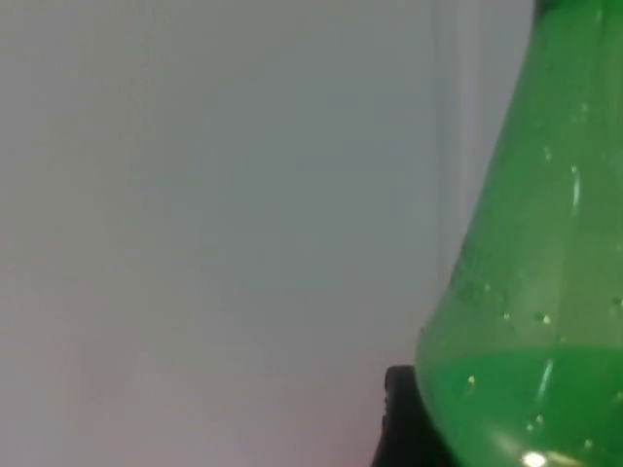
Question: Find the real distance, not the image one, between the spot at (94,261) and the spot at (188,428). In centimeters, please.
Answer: 14.7 cm

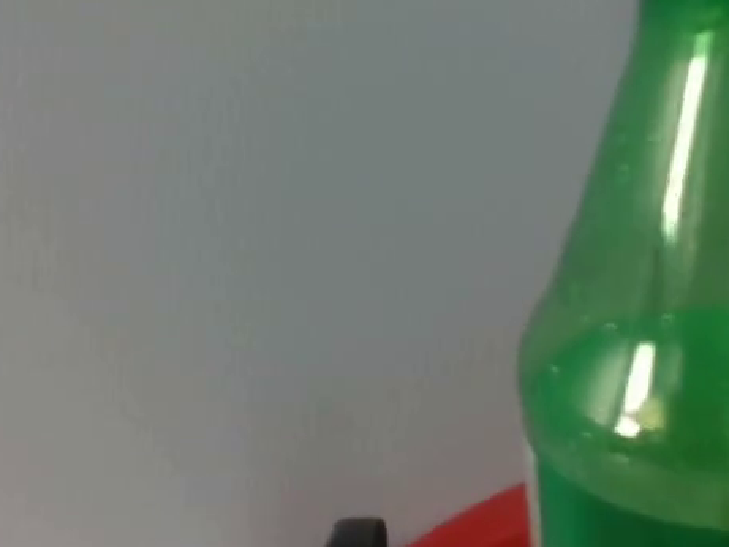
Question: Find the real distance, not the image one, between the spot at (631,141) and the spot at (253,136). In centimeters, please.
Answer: 11.7 cm

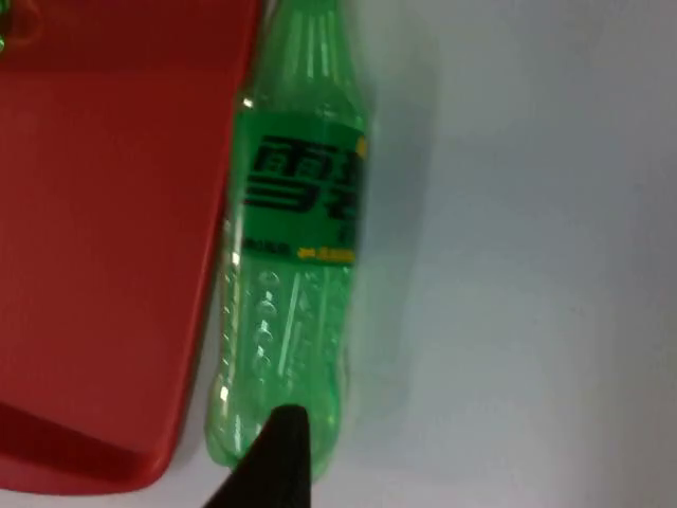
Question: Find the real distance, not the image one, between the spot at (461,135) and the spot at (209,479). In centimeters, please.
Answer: 22.5 cm

